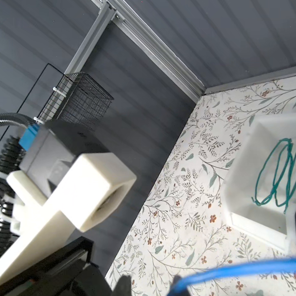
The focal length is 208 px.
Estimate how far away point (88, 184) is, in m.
0.091
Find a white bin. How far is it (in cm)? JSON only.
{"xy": [265, 123], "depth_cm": 34.9}
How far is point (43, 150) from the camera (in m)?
0.097
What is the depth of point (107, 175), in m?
0.091
